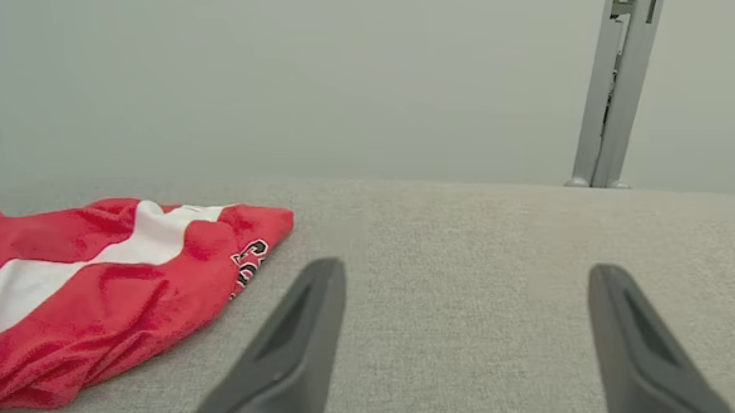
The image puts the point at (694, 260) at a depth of 391 mm.
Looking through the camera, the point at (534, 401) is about 275 mm away.
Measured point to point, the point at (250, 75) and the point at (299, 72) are 63 mm apart.
